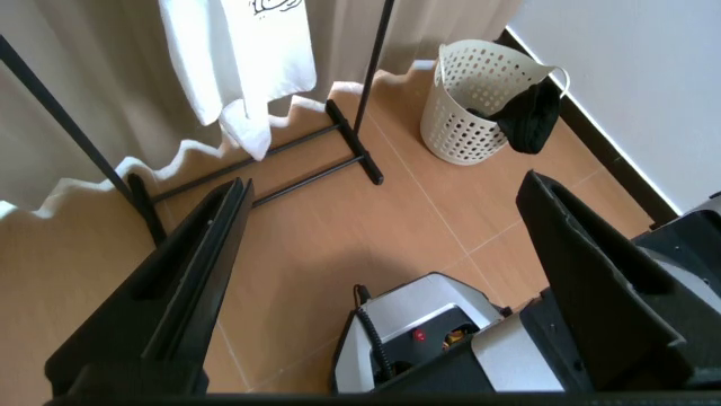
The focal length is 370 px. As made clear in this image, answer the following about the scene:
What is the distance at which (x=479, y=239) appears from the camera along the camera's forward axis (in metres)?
1.375

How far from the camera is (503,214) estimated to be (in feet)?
4.712

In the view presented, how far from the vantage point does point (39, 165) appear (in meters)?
1.054

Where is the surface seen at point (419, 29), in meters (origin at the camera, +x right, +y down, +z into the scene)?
(0.244, -0.655, 1.414)

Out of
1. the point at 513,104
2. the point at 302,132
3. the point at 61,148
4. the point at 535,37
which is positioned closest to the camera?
the point at 61,148

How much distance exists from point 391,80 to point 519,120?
0.643m

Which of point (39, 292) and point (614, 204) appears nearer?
point (39, 292)

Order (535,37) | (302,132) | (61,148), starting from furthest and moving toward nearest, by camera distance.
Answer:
(535,37)
(302,132)
(61,148)

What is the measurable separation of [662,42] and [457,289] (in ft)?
3.752

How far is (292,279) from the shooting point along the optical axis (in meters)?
1.211

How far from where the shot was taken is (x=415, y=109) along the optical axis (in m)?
1.584

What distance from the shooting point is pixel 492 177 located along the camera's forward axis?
4.928 feet

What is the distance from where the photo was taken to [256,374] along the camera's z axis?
1079mm

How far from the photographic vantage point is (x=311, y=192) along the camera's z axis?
1.349 m

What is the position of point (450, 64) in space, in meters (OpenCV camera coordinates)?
(0.357, -0.518, 1.403)

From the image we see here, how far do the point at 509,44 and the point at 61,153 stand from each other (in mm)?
1851

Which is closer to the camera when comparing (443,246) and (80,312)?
(80,312)

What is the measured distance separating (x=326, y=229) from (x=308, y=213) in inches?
3.38

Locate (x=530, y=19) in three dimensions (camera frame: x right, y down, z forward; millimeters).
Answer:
(780, -813, 1650)

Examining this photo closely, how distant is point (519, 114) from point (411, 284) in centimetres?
67.3

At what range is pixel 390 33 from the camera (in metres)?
1.418

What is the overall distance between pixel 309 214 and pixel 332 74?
21.58 inches
